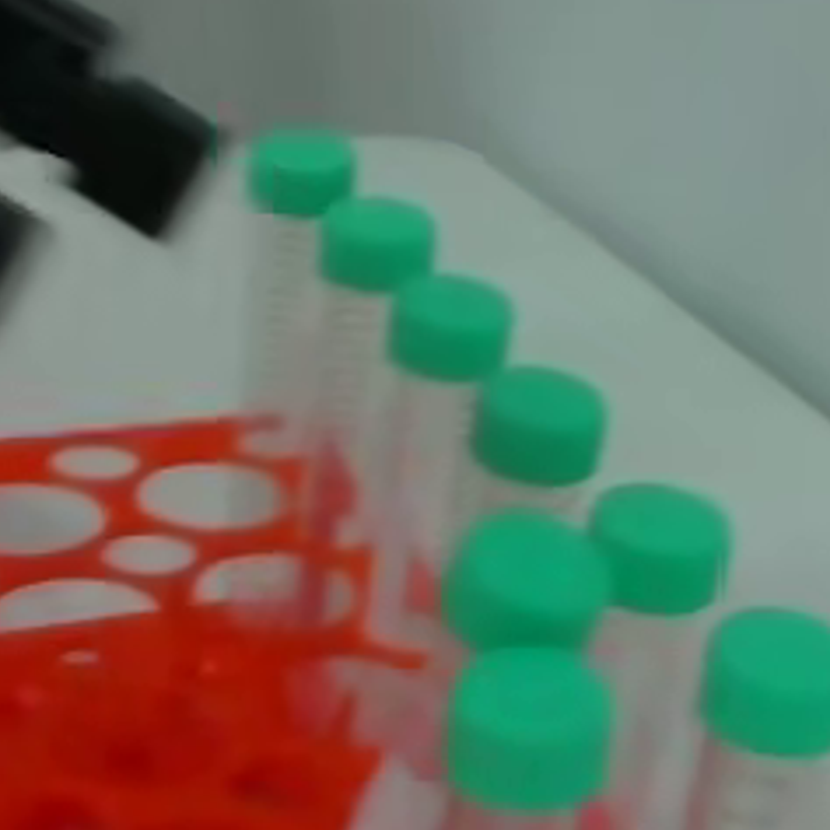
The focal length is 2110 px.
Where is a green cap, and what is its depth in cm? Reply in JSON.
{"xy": [779, 663], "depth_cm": 26.2}
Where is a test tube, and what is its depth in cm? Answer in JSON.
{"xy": [530, 712], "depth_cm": 24.0}
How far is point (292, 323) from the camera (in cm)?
39.8
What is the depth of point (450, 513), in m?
0.356
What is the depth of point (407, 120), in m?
0.792
